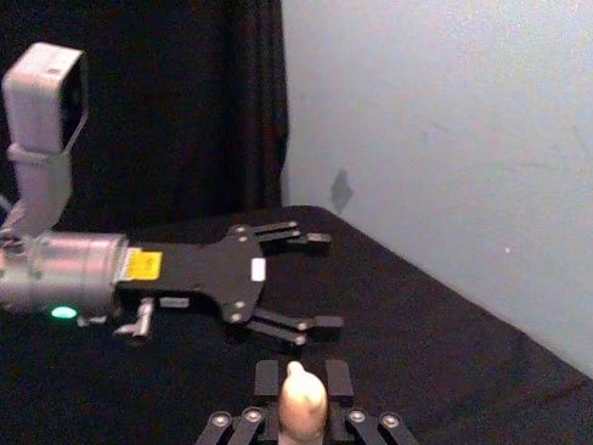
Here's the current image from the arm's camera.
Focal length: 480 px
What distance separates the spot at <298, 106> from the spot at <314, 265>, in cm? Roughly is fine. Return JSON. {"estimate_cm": 36}
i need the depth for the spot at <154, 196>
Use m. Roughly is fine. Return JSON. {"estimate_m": 0.94}
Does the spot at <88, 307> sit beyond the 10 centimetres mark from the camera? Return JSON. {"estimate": true}
